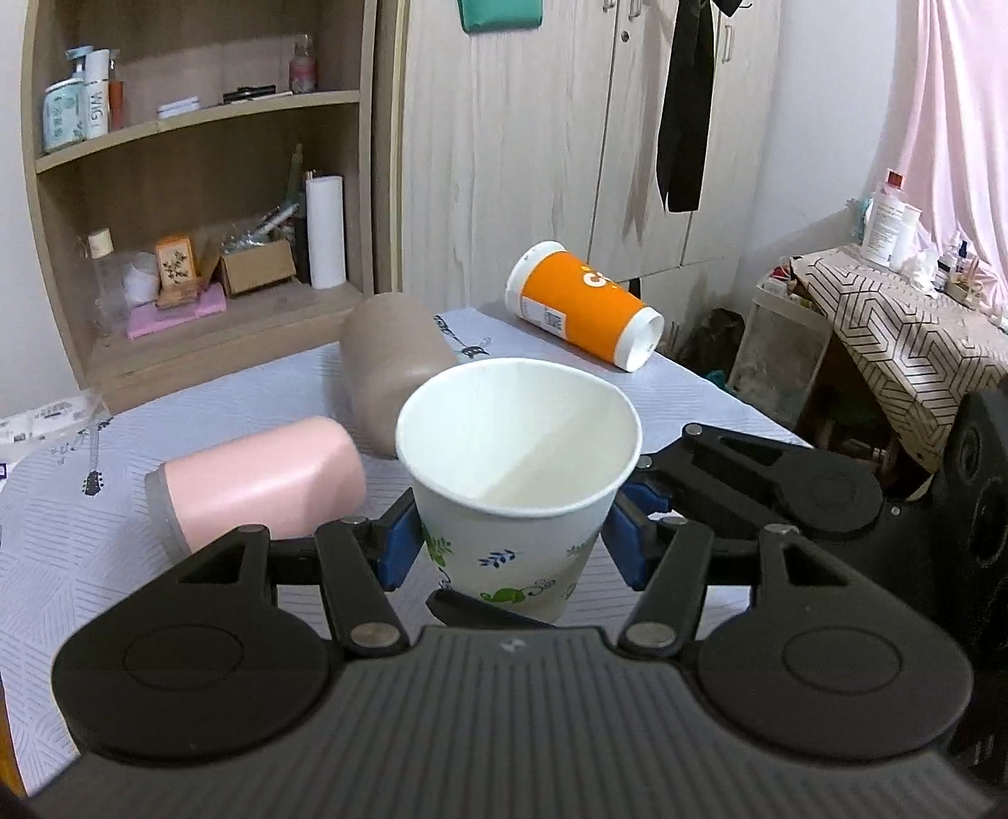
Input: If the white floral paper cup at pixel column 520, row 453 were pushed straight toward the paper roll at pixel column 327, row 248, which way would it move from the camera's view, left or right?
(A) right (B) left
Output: B
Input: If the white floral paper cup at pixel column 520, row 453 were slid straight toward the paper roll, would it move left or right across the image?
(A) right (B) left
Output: B
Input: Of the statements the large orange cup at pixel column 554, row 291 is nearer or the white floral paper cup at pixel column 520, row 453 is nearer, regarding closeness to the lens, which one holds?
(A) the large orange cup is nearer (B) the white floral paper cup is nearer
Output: B
